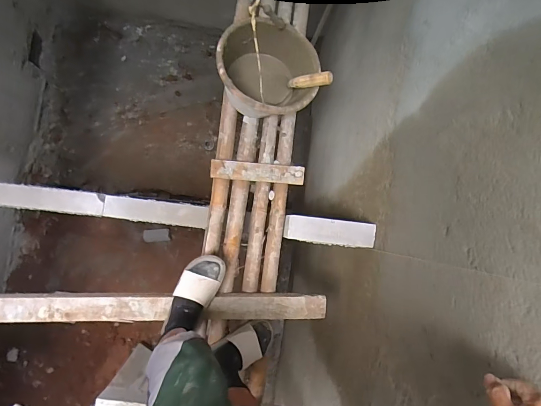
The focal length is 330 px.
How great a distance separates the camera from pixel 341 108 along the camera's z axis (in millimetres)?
1692

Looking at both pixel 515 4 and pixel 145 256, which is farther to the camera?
pixel 145 256

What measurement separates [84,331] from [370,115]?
2.328 metres

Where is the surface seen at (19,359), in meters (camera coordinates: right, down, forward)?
(-1.581, 0.989, 2.098)

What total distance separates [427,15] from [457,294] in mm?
721

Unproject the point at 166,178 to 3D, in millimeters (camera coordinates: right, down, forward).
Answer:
(-836, -197, 2665)

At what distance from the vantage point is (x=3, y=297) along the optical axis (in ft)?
3.017

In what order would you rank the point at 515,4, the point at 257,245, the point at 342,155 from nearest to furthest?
the point at 515,4
the point at 257,245
the point at 342,155

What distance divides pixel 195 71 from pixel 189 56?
11.8cm

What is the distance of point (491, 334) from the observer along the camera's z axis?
0.527 metres

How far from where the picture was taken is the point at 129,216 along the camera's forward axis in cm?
116.4

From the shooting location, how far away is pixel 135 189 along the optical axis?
2.669 m

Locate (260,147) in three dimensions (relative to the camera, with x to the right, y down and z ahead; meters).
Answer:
(-0.033, -0.182, 1.087)

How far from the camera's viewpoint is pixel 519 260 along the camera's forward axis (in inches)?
19.47

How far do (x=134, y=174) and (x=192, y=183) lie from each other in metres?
0.472

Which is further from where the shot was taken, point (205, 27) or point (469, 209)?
point (205, 27)

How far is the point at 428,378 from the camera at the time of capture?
667 millimetres

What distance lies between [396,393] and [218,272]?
0.530 meters

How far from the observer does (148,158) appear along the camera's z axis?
266.1 cm

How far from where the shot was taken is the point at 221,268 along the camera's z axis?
94.7 centimetres

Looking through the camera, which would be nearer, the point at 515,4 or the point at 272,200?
the point at 515,4

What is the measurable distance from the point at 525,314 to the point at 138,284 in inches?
100.78

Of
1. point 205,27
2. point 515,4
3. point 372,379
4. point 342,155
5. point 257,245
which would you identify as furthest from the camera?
point 205,27
